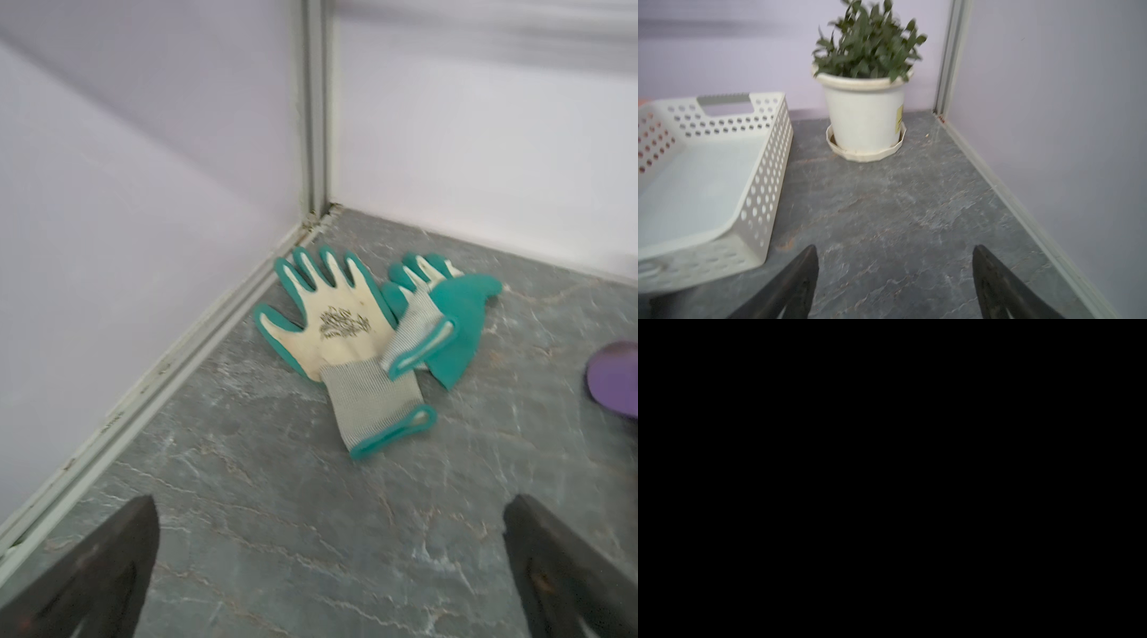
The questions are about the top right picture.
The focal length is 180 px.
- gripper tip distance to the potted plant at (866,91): 198 mm
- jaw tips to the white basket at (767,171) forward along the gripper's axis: 126 mm
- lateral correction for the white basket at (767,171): left
